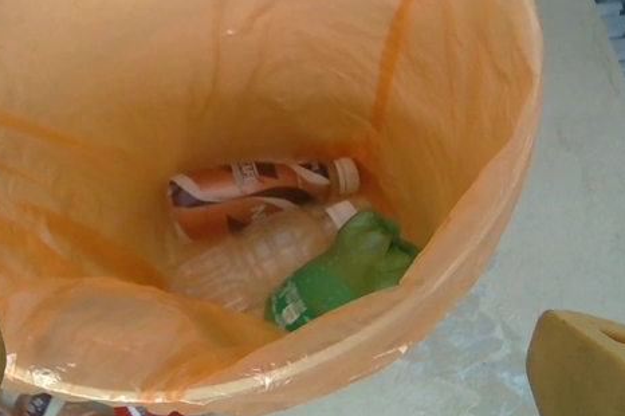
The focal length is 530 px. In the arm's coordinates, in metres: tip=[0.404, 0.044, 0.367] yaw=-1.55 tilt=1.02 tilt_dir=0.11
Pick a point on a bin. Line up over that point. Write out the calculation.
Bin: pixel (479, 227)
Spot straight below the gripper: (295, 378)
Offset right in the image ≈ 0.055 m
Offset up in the image ≈ 0.039 m
Image right, in the arm's axes = (cos(yaw), sin(yaw)) = (cos(-1.55), sin(-1.55)) = (0.021, -1.000)
Image up, in the arm's axes = (-sin(yaw), cos(yaw)) = (1.000, 0.021)
Move = offset right * image right + offset up * image up = 0.055 * (0.021, -1.000) + 0.039 * (1.000, 0.021) = (0.040, -0.054) m
New position = tip + move = (0.404, 0.044) + (0.040, -0.054) = (0.444, -0.010) m
Distance to move = sqrt(0.040^2 + (-0.054)^2) = 0.067 m
Lined up already (within 0.02 m)? 0.067 >= 0.02, so no
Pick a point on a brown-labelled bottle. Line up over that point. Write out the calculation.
Brown-labelled bottle: pixel (258, 191)
Spot straight below the gripper: (295, 378)
Offset right in the image ≈ -0.050 m
Offset up in the image ≈ 0.176 m
Image right, in the arm's axes = (cos(yaw), sin(yaw)) = (cos(-1.55), sin(-1.55)) = (0.021, -1.000)
Image up, in the arm's axes = (-sin(yaw), cos(yaw)) = (1.000, 0.021)
Move = offset right * image right + offset up * image up = -0.050 * (0.021, -1.000) + 0.176 * (1.000, 0.021) = (0.175, 0.054) m
New position = tip + move = (0.404, 0.044) + (0.175, 0.054) = (0.579, 0.098) m
Distance to move = sqrt(0.175^2 + 0.054^2) = 0.183 m
Lined up already (within 0.02 m)? 0.183 >= 0.02, so no
